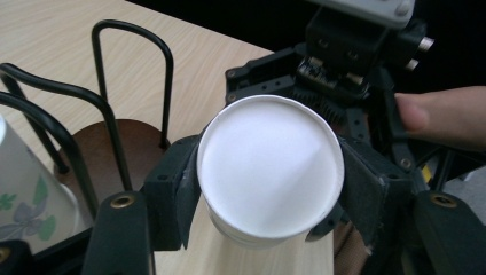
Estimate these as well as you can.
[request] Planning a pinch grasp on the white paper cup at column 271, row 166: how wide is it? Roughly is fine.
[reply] 5 cm
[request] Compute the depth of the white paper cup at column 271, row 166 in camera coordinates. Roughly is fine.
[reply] 9 cm
